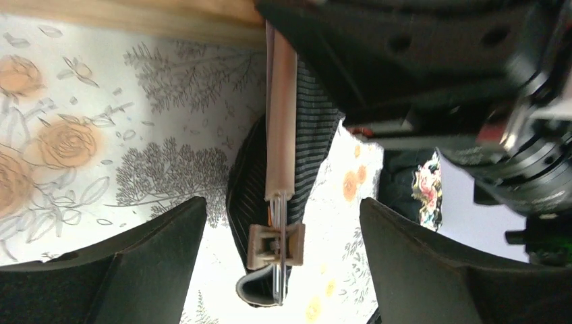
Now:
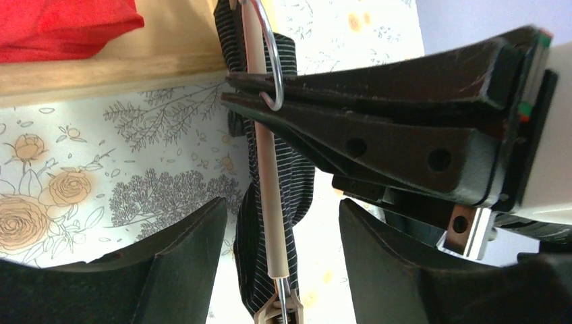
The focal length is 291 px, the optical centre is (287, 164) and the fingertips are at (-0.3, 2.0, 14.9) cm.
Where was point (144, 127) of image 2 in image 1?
[169, 84]
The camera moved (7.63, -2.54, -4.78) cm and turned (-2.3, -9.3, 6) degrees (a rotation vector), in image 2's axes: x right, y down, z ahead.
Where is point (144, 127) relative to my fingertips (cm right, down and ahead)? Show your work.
In image 1: (169, 84)
Lens distortion: small
Without the rotation = (169, 84) rotated by (2.3, 9.3, -6) degrees = (212, 86)
Shift in x = 212 - 144 = 68 px
Pixels from centre = 212 - 287 = -75 px
Depth = (focal length * move right - pixels from centre * move ahead) / shift = (291 * 7.63 - (-75) * (-4.78)) / 68 = (2220.33 - 358.5) / 68 = 1861.83 / 68 = 27.4 cm
Right of the camera = (x - centre x) * depth / focal length = (144 - 287) * 27.4 / 291 = -13.5 cm
Down from the camera = (y - centre y) * depth / focal length = (127 - 164) * 27.4 / 291 = -3.5 cm
From the fingertips = (right, down, depth) - fingertips = (-13.5, -3.5, 27.4) - (-0.3, 2.0, 14.9) = (-13.2, -5.5, 12.5) cm
Between the fingers? no
